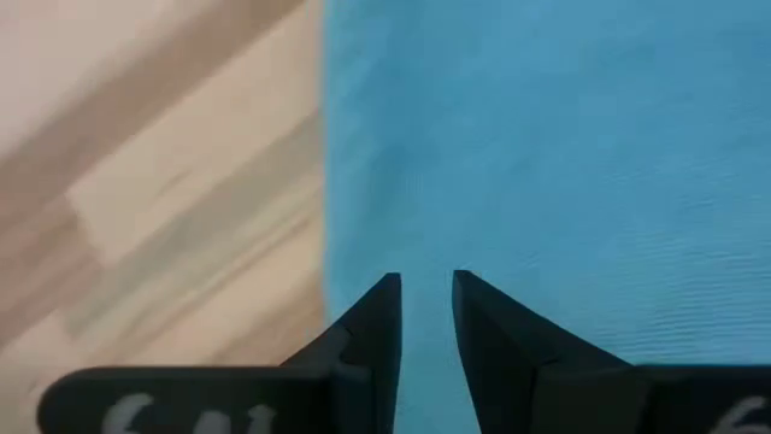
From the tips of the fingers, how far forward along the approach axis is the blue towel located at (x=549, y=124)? 51 millimeters
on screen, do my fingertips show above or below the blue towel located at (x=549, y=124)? below
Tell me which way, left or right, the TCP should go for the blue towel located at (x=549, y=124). right
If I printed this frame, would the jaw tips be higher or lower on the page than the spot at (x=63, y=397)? higher
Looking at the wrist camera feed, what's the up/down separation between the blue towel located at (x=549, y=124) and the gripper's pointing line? 40 millimeters up
